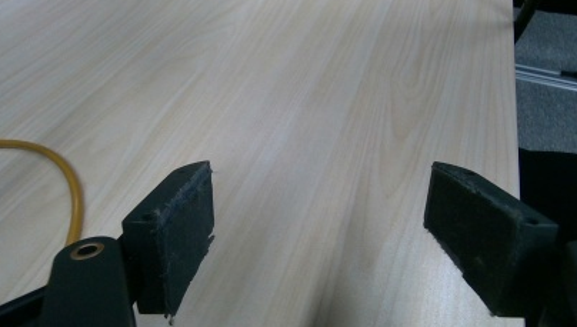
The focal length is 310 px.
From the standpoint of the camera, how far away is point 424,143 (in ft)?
0.630

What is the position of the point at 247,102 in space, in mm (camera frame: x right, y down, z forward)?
(-29, -44, 220)

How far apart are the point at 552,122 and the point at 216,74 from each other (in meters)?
1.258

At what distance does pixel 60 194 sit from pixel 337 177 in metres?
0.162

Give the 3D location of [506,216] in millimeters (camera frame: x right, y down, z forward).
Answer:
(49, 12, 69)

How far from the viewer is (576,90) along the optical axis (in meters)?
1.122

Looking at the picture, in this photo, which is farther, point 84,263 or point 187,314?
point 187,314

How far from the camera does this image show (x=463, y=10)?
0.277 m

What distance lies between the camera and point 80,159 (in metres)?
0.197

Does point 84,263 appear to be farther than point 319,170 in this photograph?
No

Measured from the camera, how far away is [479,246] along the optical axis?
7.7 cm

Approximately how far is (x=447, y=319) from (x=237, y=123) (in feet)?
0.524

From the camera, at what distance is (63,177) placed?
0.189 m

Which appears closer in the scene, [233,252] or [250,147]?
[233,252]

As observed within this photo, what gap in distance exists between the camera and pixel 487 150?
18.7cm

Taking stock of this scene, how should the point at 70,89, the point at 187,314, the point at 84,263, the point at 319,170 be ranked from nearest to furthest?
1. the point at 84,263
2. the point at 187,314
3. the point at 319,170
4. the point at 70,89

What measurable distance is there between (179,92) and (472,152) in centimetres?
20.3

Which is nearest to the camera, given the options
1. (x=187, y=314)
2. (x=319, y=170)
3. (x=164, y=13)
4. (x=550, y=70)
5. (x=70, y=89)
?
(x=187, y=314)

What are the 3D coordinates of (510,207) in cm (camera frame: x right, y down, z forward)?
(5.1, 1.0, 6.9)

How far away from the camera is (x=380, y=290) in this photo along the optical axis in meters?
0.144

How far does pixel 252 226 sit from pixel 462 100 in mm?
166

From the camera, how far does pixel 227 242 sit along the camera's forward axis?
16.1 centimetres

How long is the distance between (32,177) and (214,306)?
0.469 feet
